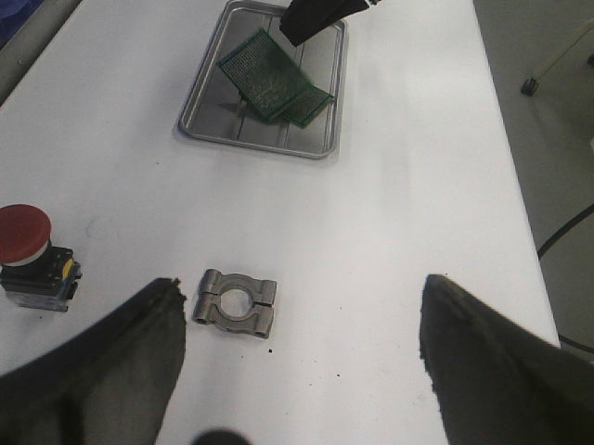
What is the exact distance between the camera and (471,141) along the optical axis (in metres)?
0.464

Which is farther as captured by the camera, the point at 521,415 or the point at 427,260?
the point at 427,260

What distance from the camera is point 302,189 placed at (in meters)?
0.400

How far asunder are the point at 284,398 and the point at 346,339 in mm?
59

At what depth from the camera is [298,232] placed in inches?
14.69

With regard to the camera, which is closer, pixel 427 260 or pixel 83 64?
pixel 427 260

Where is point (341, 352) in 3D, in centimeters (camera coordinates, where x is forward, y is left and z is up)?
(31.6, -3.0, -10.5)

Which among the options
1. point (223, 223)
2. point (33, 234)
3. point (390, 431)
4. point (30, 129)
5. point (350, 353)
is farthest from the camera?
point (30, 129)

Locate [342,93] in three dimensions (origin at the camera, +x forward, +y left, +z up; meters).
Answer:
(0.486, -0.048, 0.116)

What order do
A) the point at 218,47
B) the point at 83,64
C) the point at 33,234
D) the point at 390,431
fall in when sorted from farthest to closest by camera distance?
the point at 218,47 > the point at 83,64 > the point at 390,431 > the point at 33,234

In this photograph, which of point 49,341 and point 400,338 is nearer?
point 49,341

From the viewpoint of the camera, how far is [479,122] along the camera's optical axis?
483mm

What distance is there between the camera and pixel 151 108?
0.438 meters

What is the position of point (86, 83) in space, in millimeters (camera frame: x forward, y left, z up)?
(448, 206, 115)

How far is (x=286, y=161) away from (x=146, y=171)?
123 mm

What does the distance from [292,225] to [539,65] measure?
5.519ft

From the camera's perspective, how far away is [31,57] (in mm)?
456

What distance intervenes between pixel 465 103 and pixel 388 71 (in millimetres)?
92

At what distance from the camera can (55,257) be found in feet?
0.947

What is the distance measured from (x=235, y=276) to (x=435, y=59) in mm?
373

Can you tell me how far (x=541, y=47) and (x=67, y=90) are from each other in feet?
6.613

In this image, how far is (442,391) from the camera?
0.329ft

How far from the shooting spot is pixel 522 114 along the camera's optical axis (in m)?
1.651
